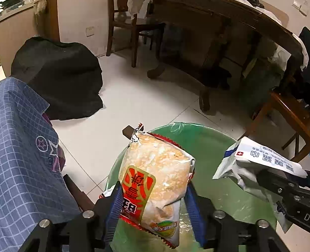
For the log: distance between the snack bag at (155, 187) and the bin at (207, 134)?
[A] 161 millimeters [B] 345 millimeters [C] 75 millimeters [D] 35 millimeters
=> [A]
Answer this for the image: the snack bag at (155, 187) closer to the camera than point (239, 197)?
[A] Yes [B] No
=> [A]
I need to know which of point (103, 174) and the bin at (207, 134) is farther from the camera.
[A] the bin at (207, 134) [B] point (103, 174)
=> [B]
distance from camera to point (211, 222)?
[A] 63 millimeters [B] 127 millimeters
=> [A]
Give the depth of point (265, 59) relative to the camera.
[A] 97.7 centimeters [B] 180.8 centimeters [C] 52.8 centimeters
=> [A]
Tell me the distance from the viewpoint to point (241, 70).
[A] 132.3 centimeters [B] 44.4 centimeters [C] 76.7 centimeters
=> [A]
